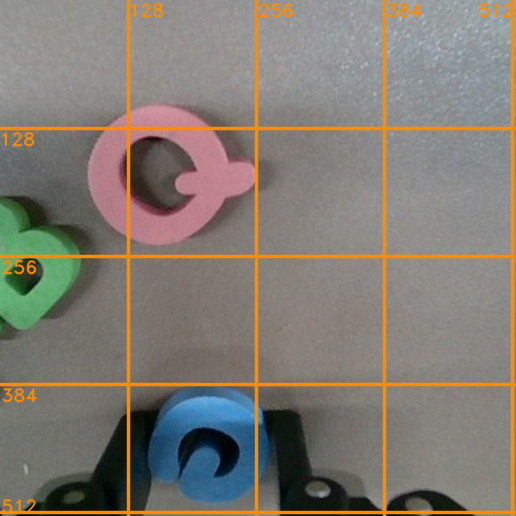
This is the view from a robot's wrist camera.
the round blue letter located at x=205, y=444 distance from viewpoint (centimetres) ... 15
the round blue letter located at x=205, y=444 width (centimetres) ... 3
